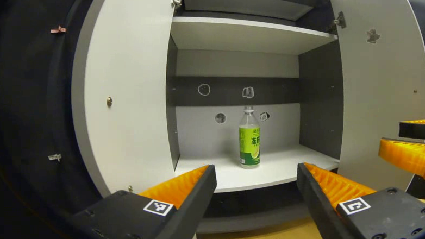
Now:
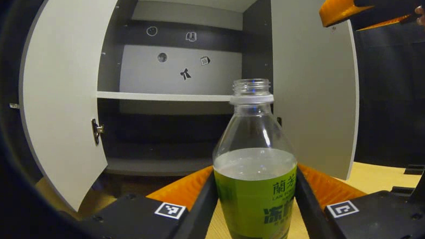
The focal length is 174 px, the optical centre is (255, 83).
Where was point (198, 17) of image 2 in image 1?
[251, 68]
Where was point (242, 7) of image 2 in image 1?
[298, 50]
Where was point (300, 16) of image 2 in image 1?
[380, 101]
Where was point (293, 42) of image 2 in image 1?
[368, 126]
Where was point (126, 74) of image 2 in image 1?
[184, 140]
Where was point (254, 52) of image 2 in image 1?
[317, 111]
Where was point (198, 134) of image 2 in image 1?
hidden
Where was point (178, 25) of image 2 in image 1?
[231, 79]
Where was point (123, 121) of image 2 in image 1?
hidden
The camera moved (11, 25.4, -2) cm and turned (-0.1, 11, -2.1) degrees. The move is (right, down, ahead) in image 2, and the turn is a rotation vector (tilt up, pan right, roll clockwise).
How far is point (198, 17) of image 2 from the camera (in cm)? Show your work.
Match in image 1: (251, 68)
Lens distortion: too large to triangulate
Estimated depth ≈ 68.2 cm
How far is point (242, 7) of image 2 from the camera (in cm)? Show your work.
Match in image 1: (298, 50)
Lens distortion: too large to triangulate
Estimated depth ≈ 72.7 cm
